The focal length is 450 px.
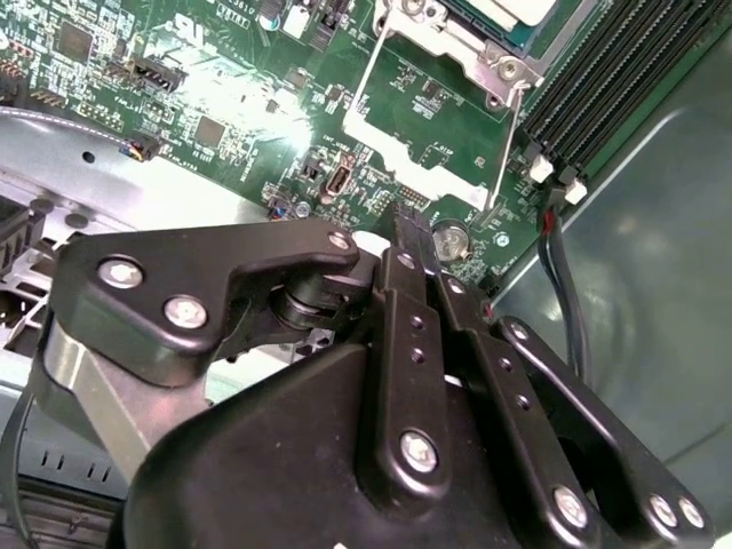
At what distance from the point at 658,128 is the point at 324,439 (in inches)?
7.92

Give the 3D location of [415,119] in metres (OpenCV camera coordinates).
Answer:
(0.022, -0.066, 0.196)

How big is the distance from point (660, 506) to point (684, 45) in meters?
0.18

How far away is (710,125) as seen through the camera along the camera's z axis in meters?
0.17

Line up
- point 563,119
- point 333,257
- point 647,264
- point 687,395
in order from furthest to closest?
point 563,119, point 647,264, point 687,395, point 333,257

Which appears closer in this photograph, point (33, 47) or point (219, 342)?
point (219, 342)

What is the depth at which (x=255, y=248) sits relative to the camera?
9.7 centimetres

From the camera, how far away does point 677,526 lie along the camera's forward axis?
8.1 centimetres

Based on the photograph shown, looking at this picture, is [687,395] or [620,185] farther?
[620,185]

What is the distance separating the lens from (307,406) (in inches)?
2.79

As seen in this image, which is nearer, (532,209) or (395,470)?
(395,470)

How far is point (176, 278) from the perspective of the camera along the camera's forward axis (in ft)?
0.25

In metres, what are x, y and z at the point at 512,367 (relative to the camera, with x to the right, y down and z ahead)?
(0.032, 0.021, 0.097)

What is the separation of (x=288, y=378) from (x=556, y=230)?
14.9cm

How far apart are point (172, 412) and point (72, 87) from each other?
0.18 m

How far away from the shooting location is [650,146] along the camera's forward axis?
192 mm

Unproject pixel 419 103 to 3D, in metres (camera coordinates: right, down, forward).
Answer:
(0.023, -0.072, 0.192)

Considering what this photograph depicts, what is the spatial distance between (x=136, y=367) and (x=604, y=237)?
19.0 centimetres

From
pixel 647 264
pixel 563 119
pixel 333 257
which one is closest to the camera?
pixel 333 257

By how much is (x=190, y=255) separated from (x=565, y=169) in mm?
162

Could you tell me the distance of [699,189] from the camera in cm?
16.3

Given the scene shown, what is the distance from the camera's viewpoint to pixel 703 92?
0.588 ft

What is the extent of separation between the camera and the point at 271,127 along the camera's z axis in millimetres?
197
